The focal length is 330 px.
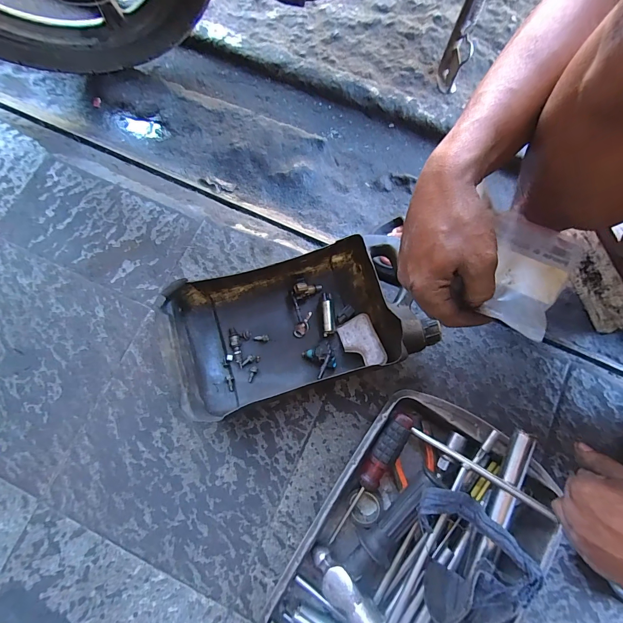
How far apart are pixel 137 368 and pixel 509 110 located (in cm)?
53.1

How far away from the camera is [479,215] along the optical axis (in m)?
0.256

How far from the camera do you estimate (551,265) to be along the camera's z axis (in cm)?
29.9

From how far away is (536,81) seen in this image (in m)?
0.249

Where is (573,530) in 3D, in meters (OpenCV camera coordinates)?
(0.237, 0.198, 0.301)

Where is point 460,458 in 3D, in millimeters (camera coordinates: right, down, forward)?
(182, 179, 407)

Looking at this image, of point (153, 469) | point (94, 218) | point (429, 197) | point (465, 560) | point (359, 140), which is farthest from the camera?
point (359, 140)

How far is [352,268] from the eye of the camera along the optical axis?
1.655ft

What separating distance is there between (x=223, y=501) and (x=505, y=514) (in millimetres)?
351

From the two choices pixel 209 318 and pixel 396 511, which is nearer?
pixel 396 511

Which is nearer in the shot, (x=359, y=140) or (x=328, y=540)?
(x=328, y=540)

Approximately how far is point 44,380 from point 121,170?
1.186 feet

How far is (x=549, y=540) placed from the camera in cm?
39.0

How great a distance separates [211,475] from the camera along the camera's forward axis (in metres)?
0.462

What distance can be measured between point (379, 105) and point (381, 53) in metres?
0.112

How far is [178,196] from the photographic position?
56.7cm

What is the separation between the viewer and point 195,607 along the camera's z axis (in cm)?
43.1

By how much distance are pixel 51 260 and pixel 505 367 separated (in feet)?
2.345

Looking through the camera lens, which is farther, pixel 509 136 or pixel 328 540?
pixel 328 540

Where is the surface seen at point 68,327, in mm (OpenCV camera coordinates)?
(-371, 25, 510)

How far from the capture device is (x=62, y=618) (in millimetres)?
431

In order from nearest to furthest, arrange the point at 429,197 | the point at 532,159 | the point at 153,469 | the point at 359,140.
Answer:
the point at 429,197 < the point at 532,159 < the point at 153,469 < the point at 359,140

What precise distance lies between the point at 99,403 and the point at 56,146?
1.498 ft
